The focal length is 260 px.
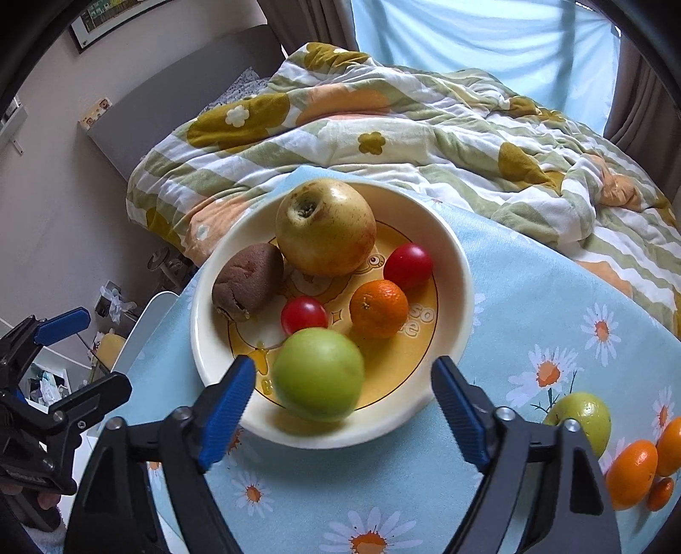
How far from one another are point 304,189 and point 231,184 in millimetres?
567

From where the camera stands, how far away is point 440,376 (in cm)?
9.4

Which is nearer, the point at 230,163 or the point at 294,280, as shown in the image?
the point at 294,280

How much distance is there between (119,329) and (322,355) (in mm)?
1299

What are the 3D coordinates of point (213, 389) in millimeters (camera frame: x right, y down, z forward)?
(-45, 34, 79)

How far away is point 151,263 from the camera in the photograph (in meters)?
0.963

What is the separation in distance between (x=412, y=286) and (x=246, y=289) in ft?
0.370

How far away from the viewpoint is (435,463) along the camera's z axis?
0.131m

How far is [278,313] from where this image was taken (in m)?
0.196

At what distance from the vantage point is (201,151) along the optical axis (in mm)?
635

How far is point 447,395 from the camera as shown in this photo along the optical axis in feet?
0.282

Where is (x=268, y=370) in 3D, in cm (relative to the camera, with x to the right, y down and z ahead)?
(-5.2, 5.6, 17.5)

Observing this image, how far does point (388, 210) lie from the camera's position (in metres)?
0.200

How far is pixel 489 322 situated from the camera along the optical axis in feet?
0.543

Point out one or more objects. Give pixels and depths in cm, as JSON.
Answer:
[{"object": "cream bowl", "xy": [461, 273], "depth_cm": 14.9}, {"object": "green apple", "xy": [319, 375], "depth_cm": 11.5}, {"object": "daisy tablecloth", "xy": [553, 298], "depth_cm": 15.9}, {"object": "brown kiwi", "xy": [249, 279], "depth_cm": 17.4}, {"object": "mandarin", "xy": [378, 309], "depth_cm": 15.0}, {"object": "big yellow pear", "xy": [326, 226], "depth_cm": 15.4}]

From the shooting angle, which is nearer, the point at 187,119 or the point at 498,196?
the point at 498,196

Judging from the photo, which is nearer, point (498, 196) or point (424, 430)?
point (424, 430)
